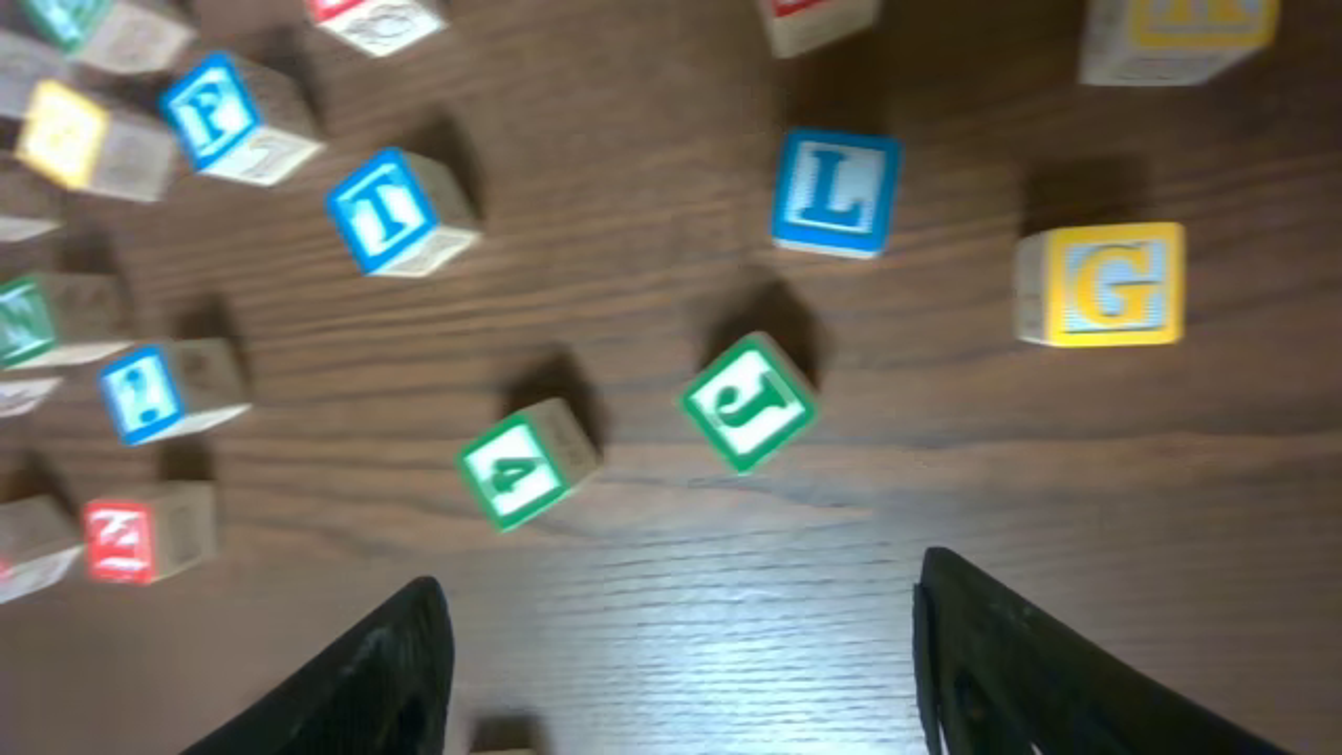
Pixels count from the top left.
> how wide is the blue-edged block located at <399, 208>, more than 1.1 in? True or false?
True
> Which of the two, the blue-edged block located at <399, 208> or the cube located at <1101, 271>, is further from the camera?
blue-edged block
